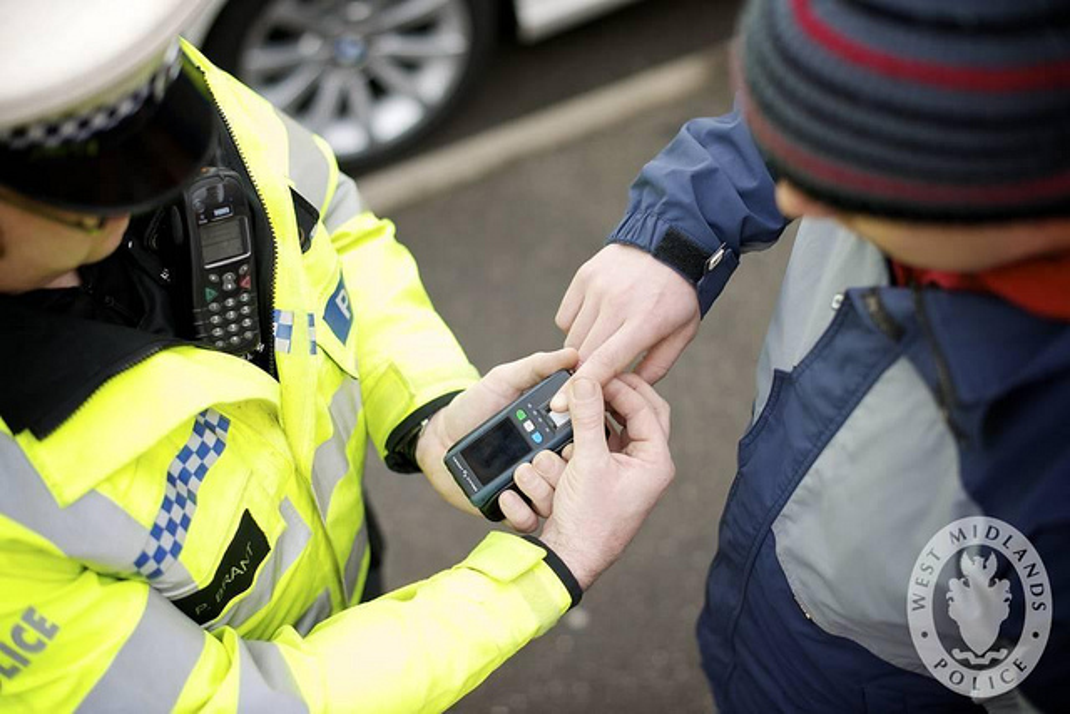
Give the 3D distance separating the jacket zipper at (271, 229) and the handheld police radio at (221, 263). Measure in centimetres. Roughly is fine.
4 cm
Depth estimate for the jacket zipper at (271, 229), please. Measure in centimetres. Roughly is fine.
111 cm
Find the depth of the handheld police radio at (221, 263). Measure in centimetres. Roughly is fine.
110 cm
